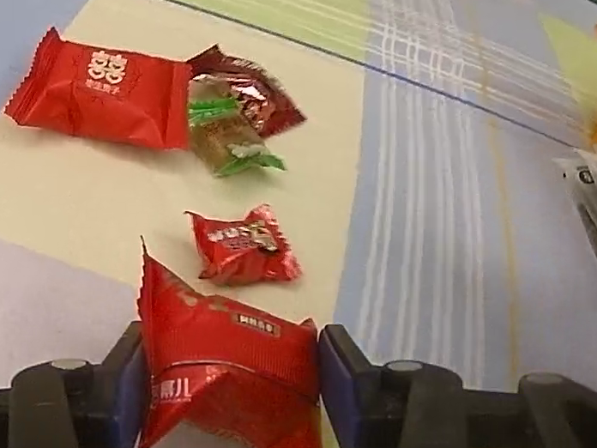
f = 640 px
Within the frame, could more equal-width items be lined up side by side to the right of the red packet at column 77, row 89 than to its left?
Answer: yes
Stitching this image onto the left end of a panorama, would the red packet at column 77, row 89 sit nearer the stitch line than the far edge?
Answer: no
